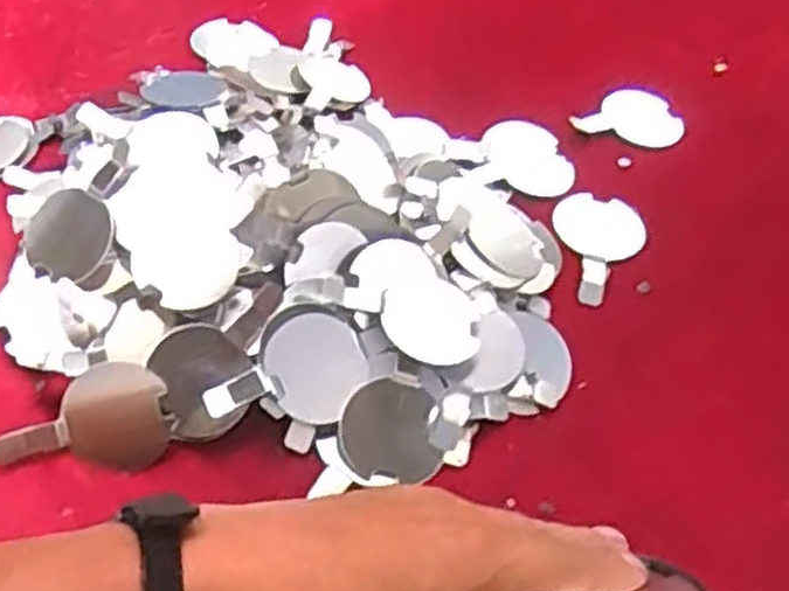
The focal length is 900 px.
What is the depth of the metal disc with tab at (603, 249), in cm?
54.7
